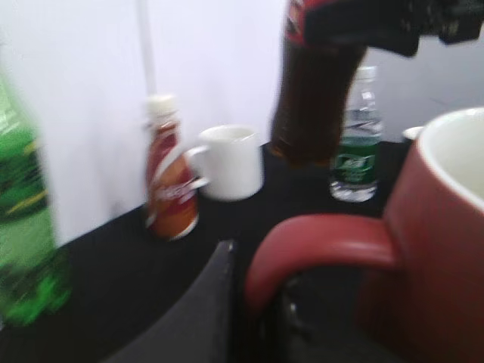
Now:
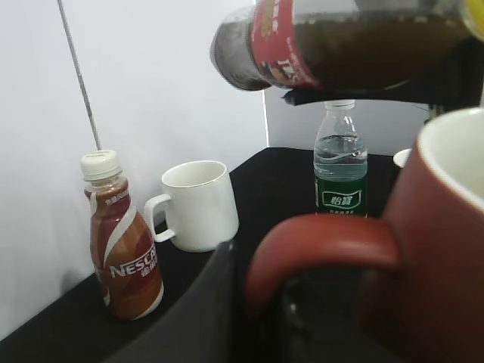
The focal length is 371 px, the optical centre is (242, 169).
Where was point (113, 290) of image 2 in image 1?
[157, 210]
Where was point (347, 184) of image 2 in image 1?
[361, 149]
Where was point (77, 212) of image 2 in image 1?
[128, 153]
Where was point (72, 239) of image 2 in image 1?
[122, 175]
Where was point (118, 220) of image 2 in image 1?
[168, 151]
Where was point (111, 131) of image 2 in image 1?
[161, 90]
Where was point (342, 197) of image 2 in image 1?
[355, 160]
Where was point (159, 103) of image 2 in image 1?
[201, 74]
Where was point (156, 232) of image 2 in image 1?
hidden
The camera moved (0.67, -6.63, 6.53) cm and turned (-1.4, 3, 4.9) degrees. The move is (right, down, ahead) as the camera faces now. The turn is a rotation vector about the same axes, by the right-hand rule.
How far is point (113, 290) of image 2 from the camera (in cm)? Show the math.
Match in image 1: (157, 210)
Lens distortion: small
Without the rotation = (157, 210) rotated by (1.4, -3, -4.9) degrees = (140, 209)
Disparity in y = 209 - 290 = -81 px
Pixels from centre = 209 - 169 = 40 px
Depth = (focal length * move down - pixels from centre * move ahead) / disparity = (371 * (-6.63) - 40 * 6.53) / (-81) = (-2459.73 - 261.2) / (-81) = -2720.93 / (-81) = 33.6 cm
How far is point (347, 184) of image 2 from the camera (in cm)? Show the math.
Match in image 1: (361, 149)
Lens distortion: small
Without the rotation = (361, 149) rotated by (1.4, -3, -4.9) degrees = (338, 131)
Disparity in y = 131 - 184 = -53 px
Pixels from centre = 131 - 169 = -38 px
Depth = (focal length * move down - pixels from centre * move ahead) / disparity = (371 * (-6.63) - (-38) * 6.53) / (-53) = (-2459.73 - (-248.14)) / (-53) = -2211.59 / (-53) = 41.7 cm
